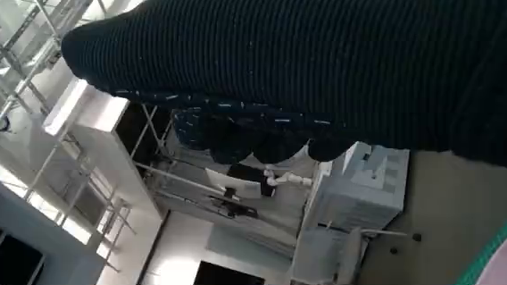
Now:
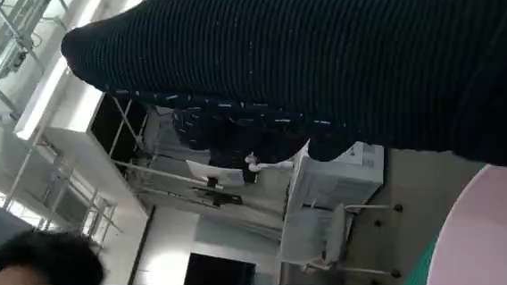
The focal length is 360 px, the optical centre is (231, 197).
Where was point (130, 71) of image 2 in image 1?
on the gripper
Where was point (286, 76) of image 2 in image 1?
on the gripper
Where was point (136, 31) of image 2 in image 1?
on the gripper
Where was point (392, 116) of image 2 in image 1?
on the gripper
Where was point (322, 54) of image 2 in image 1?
on the gripper
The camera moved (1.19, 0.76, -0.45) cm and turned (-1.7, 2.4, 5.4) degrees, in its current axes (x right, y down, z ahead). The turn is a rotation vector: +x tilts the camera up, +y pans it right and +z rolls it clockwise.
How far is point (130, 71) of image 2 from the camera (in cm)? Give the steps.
In image 1: it moves with the camera, so can't triangulate
Estimated depth ≈ 8.3 cm
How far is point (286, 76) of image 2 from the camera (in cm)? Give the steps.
In image 1: it moves with the camera, so can't triangulate
Estimated depth ≈ 7.0 cm
